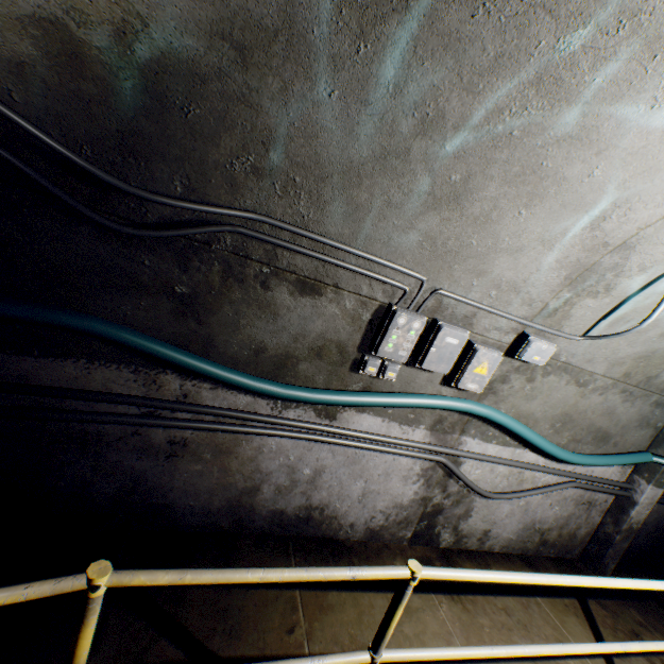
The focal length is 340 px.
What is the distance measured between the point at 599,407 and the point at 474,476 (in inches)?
58.1

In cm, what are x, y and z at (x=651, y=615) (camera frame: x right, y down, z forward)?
(345, 306, 371)

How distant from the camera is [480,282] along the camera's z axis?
2.53m

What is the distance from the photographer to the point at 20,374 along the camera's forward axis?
1.92m

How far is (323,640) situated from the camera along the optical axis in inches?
91.0

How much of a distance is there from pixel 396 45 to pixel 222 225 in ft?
3.86

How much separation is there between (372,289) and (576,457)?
113 inches

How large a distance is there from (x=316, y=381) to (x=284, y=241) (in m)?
1.13

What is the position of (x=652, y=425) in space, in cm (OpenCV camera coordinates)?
(354, 103, 379)

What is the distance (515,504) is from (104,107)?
15.4 feet

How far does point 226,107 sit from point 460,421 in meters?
2.97

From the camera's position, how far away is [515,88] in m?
1.57

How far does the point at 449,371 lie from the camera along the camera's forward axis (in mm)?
2923

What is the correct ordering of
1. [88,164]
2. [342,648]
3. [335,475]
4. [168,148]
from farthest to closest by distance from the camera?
[335,475] > [342,648] > [168,148] > [88,164]

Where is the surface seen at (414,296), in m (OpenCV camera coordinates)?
(0.60, -0.26, 2.48)

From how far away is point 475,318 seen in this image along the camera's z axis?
2728mm

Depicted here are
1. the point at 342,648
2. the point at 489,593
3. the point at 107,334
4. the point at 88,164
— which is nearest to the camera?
the point at 88,164

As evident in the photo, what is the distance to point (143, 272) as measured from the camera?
199 cm

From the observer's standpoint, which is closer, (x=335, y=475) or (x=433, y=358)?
(x=433, y=358)

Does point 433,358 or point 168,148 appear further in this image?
point 433,358

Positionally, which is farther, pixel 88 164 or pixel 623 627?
pixel 623 627

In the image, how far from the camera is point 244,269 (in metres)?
2.18

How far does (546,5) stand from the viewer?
1294mm
